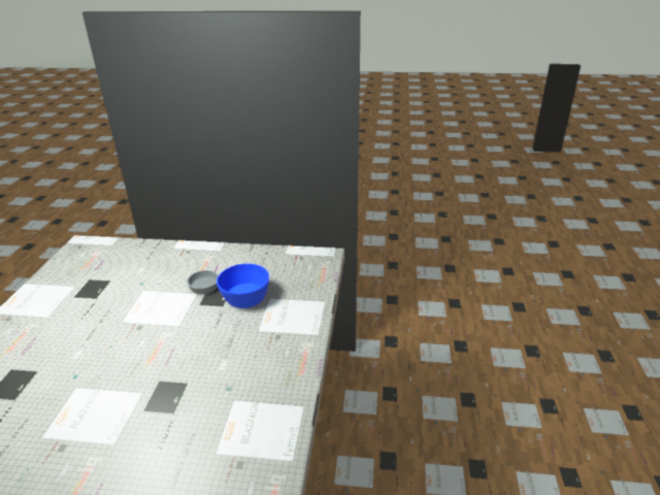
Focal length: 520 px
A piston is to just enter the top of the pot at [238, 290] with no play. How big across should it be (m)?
0.103 m
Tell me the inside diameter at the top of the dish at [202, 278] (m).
0.062 m
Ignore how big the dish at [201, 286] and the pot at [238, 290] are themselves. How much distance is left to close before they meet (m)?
0.018 m
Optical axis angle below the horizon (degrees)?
32°
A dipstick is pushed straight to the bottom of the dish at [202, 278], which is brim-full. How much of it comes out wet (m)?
0.016 m
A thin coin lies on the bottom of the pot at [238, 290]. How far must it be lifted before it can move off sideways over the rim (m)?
0.043 m
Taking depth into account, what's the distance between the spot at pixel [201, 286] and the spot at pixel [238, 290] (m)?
0.083 m
